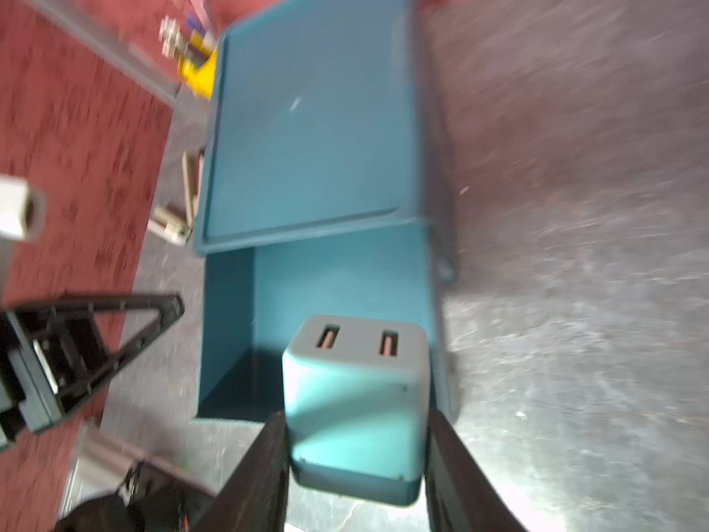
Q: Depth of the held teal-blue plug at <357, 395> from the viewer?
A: Approx. 7.8 cm.
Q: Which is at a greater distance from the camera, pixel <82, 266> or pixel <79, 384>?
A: Pixel <82, 266>.
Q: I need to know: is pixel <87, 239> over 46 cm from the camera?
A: Yes.
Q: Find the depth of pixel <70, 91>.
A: Approx. 58.0 cm.
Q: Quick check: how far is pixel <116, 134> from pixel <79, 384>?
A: Approx. 69.4 cm.
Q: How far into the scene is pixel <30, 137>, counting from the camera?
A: Approx. 53.2 cm.
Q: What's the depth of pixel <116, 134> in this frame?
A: Approx. 65.2 cm.
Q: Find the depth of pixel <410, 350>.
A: Approx. 8.4 cm.
